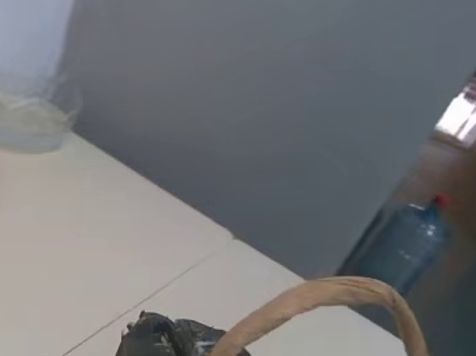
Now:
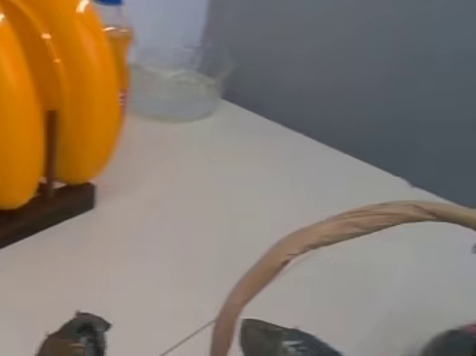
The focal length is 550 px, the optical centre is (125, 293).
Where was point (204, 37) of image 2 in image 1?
[59, 69]
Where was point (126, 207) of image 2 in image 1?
out of view
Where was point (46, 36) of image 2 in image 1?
out of view
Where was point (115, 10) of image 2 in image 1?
out of view
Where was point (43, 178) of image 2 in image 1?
out of view
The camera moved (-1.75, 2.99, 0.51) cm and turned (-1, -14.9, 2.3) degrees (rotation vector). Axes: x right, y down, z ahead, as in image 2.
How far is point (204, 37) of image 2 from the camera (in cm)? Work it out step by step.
Same point in image 1: (59, 69)
Lens distortion: small
With the camera's turn undone = (59, 69) rotated by (1, 14.9, -2.3) degrees = (194, 58)
Parallax in y = 58 - 37 = 21 px
Pixels from centre = 58 - 293 = -235 px
Depth = (focal length * move down - pixels from centre * move ahead) / parallax = (550 * 2.99 - (-235) * 0.51) / 21 = (1644.5 - (-119.85)) / 21 = 1764.35 / 21 = 84.0 cm
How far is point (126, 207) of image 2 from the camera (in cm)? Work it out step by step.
Same point in image 1: out of view, so can't triangulate
Estimated depth ~ 50.1 cm
